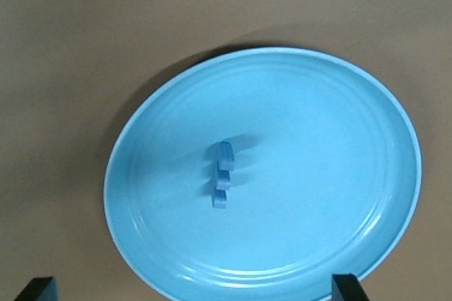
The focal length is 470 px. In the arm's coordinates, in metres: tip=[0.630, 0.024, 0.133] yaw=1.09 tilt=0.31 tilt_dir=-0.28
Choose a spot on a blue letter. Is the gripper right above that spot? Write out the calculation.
Blue letter: pixel (224, 174)
Spot straight below the gripper: (192, 124)
Gap right in the picture ≈ 0.018 m
Gap up in the picture ≈ -0.027 m
Picture right, in the arm's axes = (cos(yaw), sin(yaw)) = (cos(1.09), sin(1.09)) = (0.462, 0.887)
Picture up, in the arm's axes = (-sin(yaw), cos(yaw)) = (-0.887, 0.462)
Move = gap right × picture right + gap up × picture up = 0.018 × (0.462, 0.887) + (-0.027) × (-0.887, 0.462) = (0.032, 0.003) m
Target = tip + move = (0.630, 0.024) + (0.032, 0.003) = (0.662, 0.027) m
Distance to move = √(0.032² + 0.003²) = 0.032 m
Lined up (within 0.02 m)? 0.032 ≥ 0.02, so no
